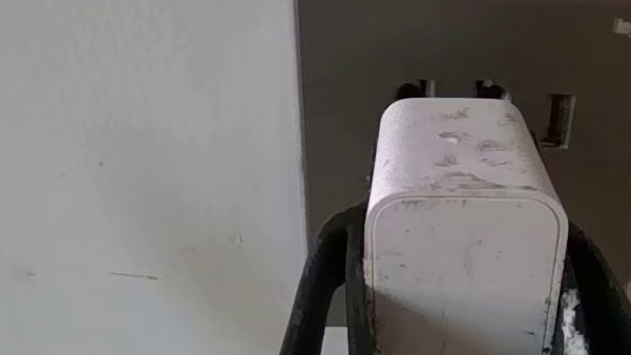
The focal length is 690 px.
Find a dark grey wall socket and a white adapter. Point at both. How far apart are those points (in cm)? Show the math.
Dark grey wall socket: pixel (624, 139), depth: about 16.0 cm
White adapter: pixel (466, 295), depth: about 9.8 cm
Gap across the image: about 5.5 cm
Depth gap = 16.0 - 9.8 = 6.2 cm
Distance = sqrt(gap across the image^2 + depth gap^2) = sqrt(5.5^2 + 6.2^2) = 8.3 cm
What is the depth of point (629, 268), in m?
0.179
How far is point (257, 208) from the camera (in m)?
0.176
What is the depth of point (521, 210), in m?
0.092
